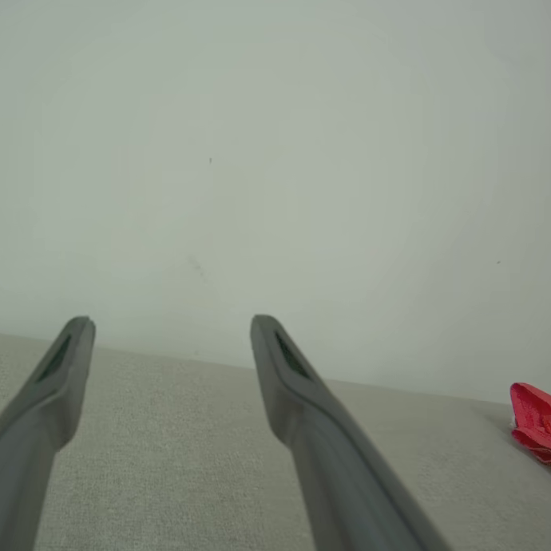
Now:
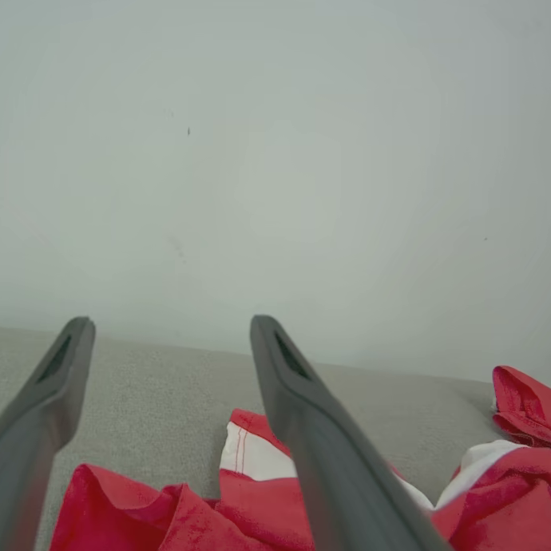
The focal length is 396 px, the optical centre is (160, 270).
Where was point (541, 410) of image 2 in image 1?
out of view
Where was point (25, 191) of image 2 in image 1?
[56, 210]
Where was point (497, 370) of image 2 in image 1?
[515, 387]
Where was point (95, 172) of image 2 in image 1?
[122, 193]
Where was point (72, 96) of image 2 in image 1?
[103, 122]
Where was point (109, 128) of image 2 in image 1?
[136, 152]
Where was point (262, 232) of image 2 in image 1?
[280, 251]
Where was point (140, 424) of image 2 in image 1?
[169, 425]
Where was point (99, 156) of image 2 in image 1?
[126, 177]
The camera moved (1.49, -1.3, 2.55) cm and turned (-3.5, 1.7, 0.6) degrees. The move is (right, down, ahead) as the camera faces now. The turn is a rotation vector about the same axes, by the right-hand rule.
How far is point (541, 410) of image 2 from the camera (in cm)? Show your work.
Match in image 1: out of view, so can't triangulate
Depth by eye ≈ 44.3 cm
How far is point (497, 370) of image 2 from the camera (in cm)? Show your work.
Match in image 1: (515, 387)
Lens distortion: too large to triangulate
Depth by eye ≈ 48.4 cm
